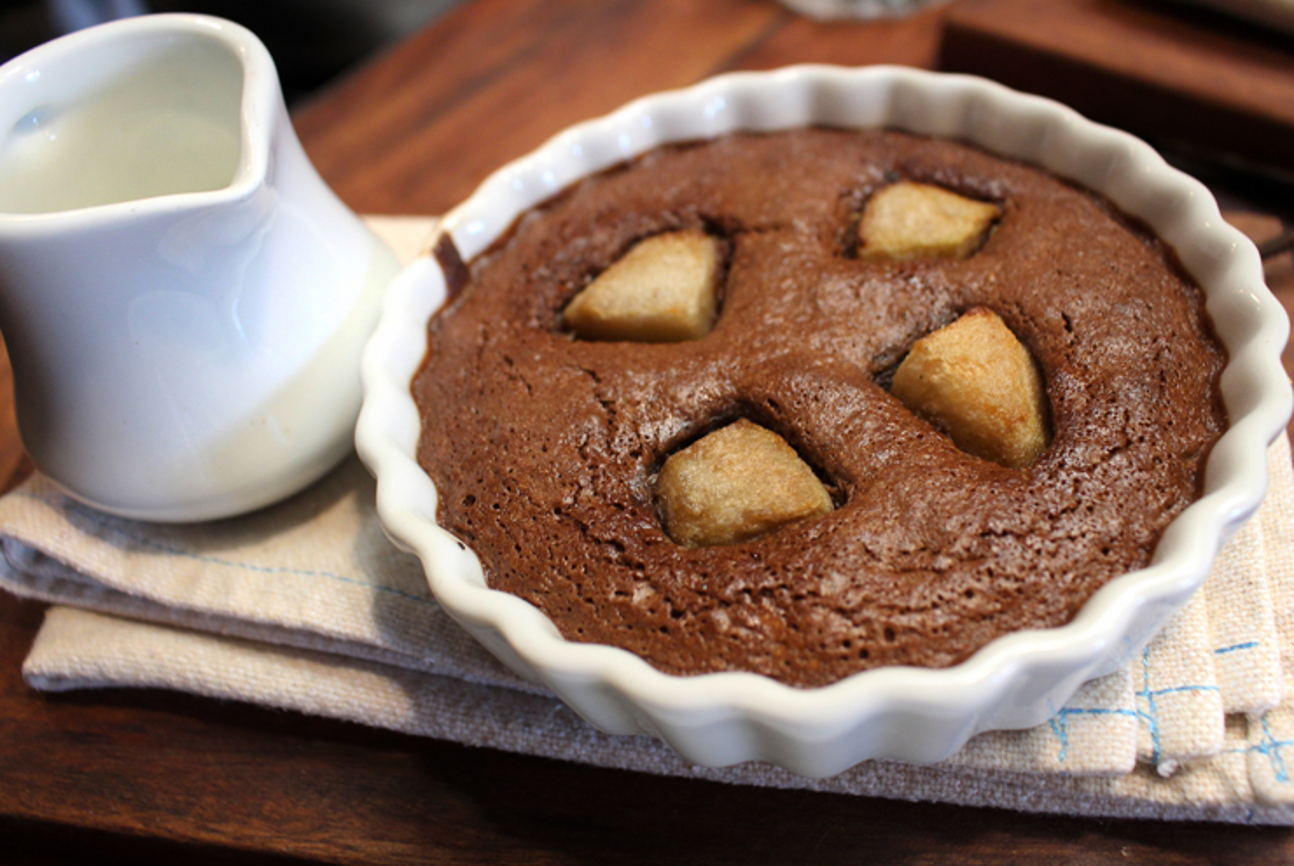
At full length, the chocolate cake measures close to 4 inches.
